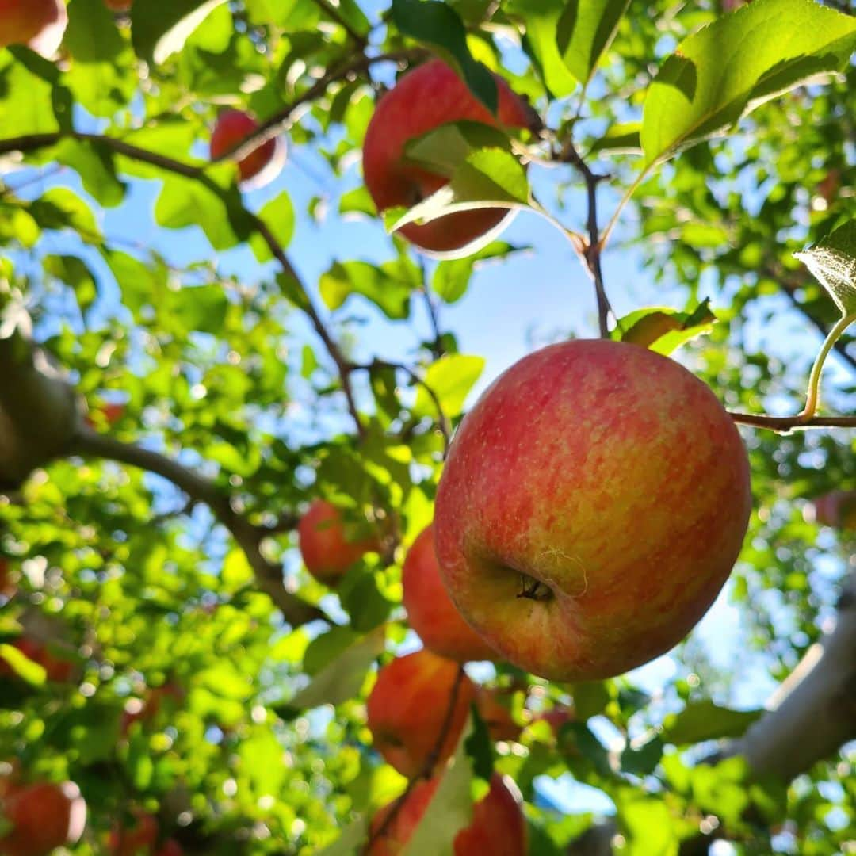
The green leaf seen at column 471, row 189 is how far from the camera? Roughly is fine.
About 15 in.
